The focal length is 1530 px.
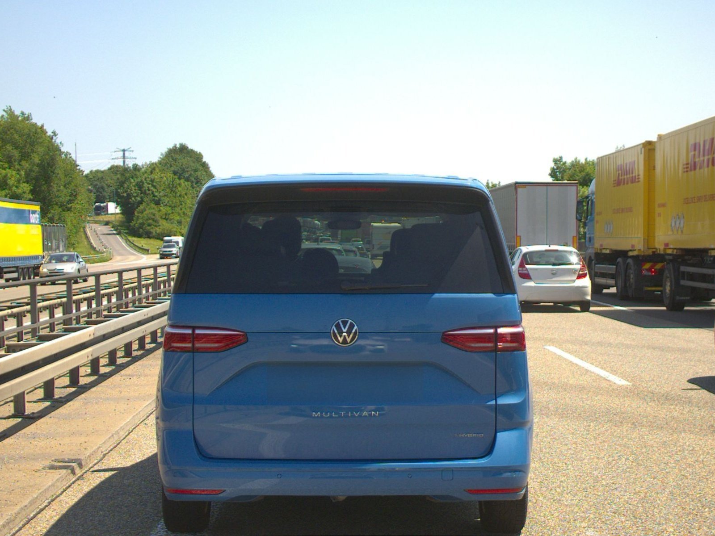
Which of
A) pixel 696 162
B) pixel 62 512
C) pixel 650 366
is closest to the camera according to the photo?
pixel 62 512

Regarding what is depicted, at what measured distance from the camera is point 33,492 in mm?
8925

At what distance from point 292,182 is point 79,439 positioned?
4677mm

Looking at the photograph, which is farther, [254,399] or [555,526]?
[555,526]

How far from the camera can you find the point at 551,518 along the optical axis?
8.56 m

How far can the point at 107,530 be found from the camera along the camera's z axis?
324 inches

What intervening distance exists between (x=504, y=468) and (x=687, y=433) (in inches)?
223

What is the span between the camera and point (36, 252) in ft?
245

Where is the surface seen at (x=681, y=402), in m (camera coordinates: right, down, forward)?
(3.17, 1.31, 14.94)

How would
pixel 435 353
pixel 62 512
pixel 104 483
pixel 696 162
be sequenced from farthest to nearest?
pixel 696 162 > pixel 104 483 > pixel 62 512 > pixel 435 353

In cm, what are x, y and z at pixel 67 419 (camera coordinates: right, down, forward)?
(-240, 125, 1268)

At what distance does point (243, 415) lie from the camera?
7220 mm

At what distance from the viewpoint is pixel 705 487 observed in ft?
31.7

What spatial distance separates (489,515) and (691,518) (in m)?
1.15

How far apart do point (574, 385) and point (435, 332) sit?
9.72 metres

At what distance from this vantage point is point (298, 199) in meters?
7.18

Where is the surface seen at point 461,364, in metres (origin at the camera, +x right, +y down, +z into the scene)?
(0.49, 0.45, 7.17)

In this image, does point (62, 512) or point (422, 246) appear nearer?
point (422, 246)

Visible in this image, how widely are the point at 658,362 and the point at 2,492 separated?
41.1 ft

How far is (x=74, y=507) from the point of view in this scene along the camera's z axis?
8.92 metres

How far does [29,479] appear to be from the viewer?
9.52 m

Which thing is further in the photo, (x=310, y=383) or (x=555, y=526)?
(x=555, y=526)

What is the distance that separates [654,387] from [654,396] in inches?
43.0
